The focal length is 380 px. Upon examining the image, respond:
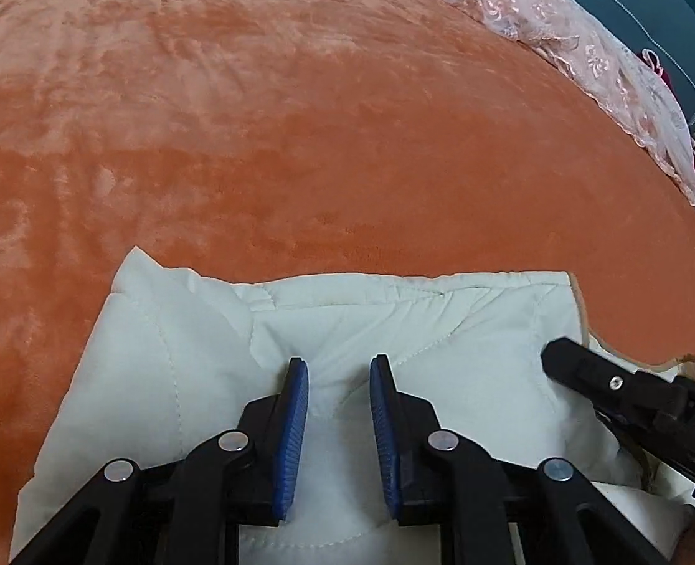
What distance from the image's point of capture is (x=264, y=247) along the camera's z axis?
0.494 feet

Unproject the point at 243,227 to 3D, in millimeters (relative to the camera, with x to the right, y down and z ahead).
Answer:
(-42, -22, 152)

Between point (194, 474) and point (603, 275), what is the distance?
306mm

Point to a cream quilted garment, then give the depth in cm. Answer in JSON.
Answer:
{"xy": [189, 364], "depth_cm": 11.1}

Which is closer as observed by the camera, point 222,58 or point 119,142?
point 119,142

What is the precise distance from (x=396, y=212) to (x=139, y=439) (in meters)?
0.155

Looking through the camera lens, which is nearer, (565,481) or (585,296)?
(565,481)

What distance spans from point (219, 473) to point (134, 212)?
0.362 ft

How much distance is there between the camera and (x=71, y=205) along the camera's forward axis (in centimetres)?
12.2

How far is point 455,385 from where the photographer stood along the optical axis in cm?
13.8

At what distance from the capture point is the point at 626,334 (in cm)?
23.1

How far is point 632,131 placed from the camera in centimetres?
80.7

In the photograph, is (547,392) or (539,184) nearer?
(547,392)

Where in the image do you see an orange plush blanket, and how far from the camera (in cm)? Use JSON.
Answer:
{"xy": [276, 114], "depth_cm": 20.0}

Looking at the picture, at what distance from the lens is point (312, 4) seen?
13.08 inches

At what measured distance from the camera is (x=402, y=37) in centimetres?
36.8

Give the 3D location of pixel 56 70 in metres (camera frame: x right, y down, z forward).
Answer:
(-0.172, -0.124, 0.152)

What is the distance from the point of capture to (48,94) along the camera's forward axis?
0.465 feet

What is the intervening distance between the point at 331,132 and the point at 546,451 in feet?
0.646
